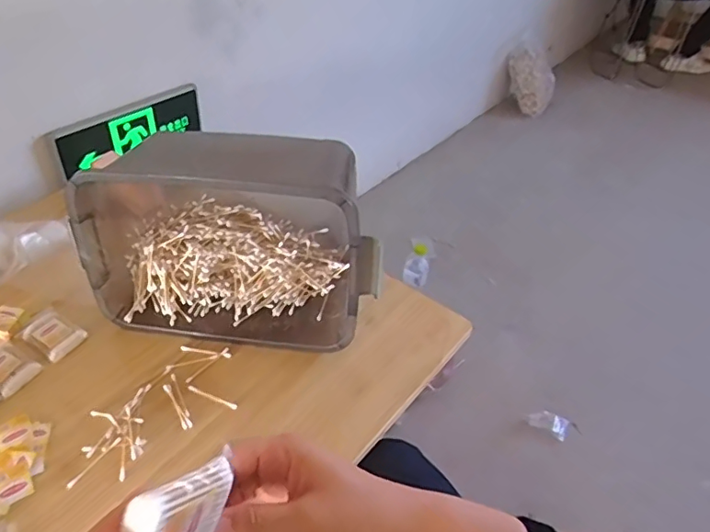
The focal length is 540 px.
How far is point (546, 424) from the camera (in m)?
1.25
